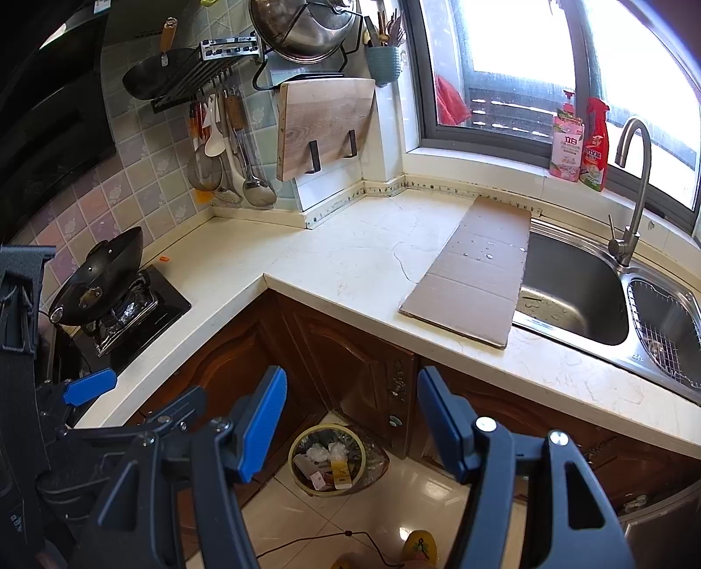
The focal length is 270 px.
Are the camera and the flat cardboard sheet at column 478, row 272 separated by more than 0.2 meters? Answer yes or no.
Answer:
Yes
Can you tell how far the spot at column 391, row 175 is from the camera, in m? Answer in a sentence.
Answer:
Measured from the camera, the spot at column 391, row 175 is 0.745 meters away.
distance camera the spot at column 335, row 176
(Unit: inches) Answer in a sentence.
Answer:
In this image, the depth of the spot at column 335, row 176 is roughly 26.9 inches.
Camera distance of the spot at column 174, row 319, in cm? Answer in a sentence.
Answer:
The camera is separated from the spot at column 174, row 319 by 45.6 centimeters.
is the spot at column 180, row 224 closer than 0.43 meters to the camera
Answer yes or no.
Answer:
No
